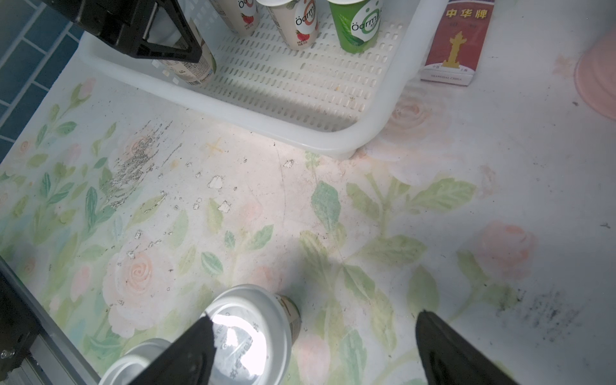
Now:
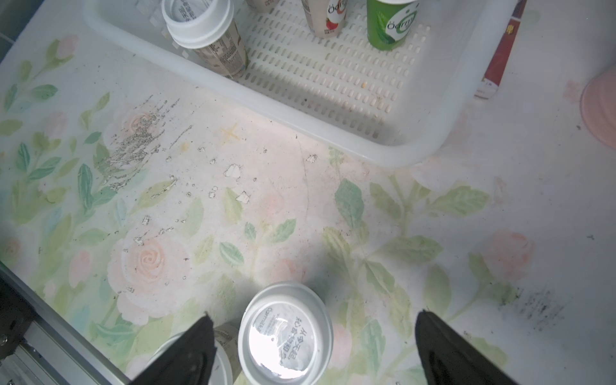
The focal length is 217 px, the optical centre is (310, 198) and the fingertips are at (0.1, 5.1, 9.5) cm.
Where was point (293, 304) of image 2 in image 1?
[247, 307]
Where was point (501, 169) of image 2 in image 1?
[487, 156]
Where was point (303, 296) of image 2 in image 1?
[259, 299]
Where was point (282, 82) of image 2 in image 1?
[261, 95]
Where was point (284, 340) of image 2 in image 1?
[238, 347]
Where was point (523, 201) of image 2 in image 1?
[516, 189]
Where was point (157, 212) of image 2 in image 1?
[148, 226]
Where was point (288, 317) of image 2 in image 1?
[244, 322]
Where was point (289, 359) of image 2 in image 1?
[244, 369]
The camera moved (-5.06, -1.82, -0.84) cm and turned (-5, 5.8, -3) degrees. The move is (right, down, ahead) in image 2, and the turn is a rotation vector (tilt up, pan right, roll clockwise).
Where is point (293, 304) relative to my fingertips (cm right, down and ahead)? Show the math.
Match in image 1: (247, 307)
Lens distortion: small
Corrected for the turn = (247, 307) rotated by (5, -5.8, 3) degrees = (220, 284)
Disparity in x = 220 − 293 = -73 px
Pixels from centre = 220 − 310 = -90 px
Depth = (focal length × move right − pixels from centre × move ahead) ÷ disparity = (217 × (-5.06) − (-90) × (-0.84)) ÷ (-73) = (-1098.02 − 75.6) ÷ (-73) = -1173.62 ÷ (-73) = 16.1 cm
Right of the camera ≈ -1.3 cm
Down from the camera ≈ 7.4 cm
Offset = (right, down, depth) − fingertips = (-1.3, 7.4, 16.1) − (0.1, 5.1, 9.5) = (-1.4, 2.3, 6.6) cm
Would the fingertips close on that exact spot? no
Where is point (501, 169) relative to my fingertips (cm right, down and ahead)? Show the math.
Match in image 1: (487, 156)
Lens distortion: small
Corrected for the turn = (487, 156) rotated by (5, -5.8, 3) degrees = (458, 148)
Disparity in x = 458 − 501 = -43 px
Pixels from centre = 458 − 310 = 148 px
Depth = (focal length × move right − pixels from centre × move ahead) ÷ disparity = (217 × (-5.06) − 148 × (-0.84)) ÷ (-43) = (-1098.02 − (-124.32)) ÷ (-43) = -973.7 ÷ (-43) = 22.6 cm
Right of the camera = (x − centre x) × depth ÷ focal length = (501 − 310) × 22.6 ÷ 217 = 19.9 cm
Down from the camera = (y − centre y) × depth ÷ focal length = (169 − 198) × 22.6 ÷ 217 = -3.0 cm
Offset = (right, down, depth) − fingertips = (19.9, -3.0, 22.6) − (0.1, 5.1, 9.5) = (19.8, -8.1, 13.1) cm
Would the fingertips close on that exact spot? no
